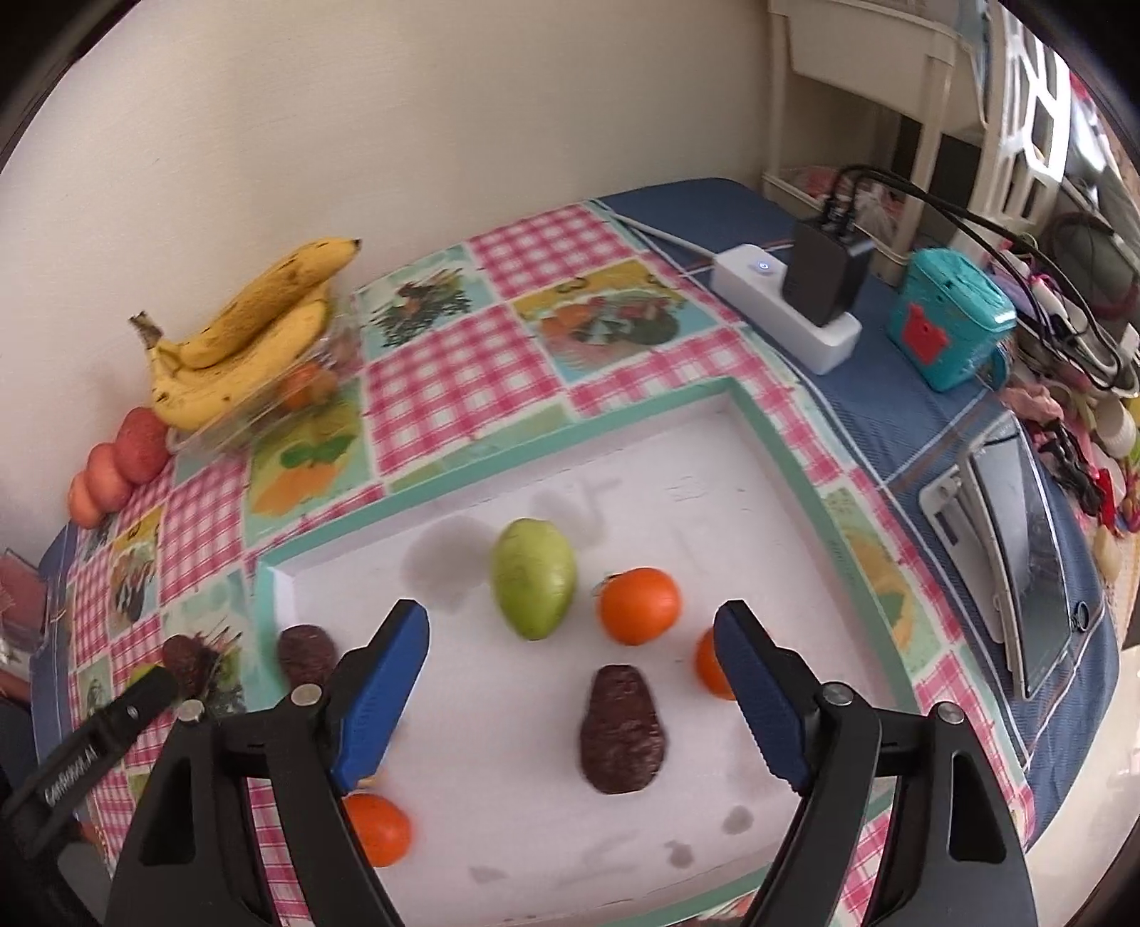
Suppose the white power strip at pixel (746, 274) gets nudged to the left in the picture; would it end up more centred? Yes
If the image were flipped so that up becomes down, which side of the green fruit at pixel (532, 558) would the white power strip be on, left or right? Right
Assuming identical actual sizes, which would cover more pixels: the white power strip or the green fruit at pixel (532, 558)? The green fruit
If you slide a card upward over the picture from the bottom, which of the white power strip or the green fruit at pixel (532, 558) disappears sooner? The green fruit
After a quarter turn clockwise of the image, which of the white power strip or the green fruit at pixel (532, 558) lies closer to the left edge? The green fruit
